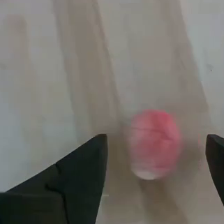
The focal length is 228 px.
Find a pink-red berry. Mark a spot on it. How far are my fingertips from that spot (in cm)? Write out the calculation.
Where the fingertips would meet: pixel (162, 144), depth ≈ 10.9 cm
Pink-red berry: pixel (153, 151), depth ≈ 10.1 cm
Ahead = object depth - fingertip depth = 10.1 - 10.9 = -0.8 cm
Right of the fingertips ≈ -0.5 cm
Down from the fingertips ≈ 0.2 cm
Straight-line distance = √(ahead² + right² + down²) = √((-0.8)² + (-0.5)² + 0.2²) = 1.0 cm
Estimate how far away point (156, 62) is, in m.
0.121
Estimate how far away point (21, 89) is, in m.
0.127
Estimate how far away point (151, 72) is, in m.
0.121
